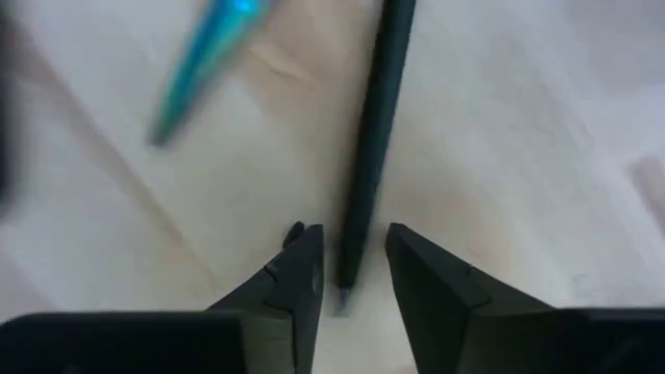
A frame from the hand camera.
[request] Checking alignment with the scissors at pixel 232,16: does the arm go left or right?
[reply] left
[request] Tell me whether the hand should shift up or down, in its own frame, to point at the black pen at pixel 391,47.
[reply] up
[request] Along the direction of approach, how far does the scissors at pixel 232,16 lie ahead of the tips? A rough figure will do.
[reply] roughly 1 cm
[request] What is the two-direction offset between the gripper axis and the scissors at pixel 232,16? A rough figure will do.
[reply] left by 4 cm, up by 7 cm
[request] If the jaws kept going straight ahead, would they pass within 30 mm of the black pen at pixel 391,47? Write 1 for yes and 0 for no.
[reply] 0
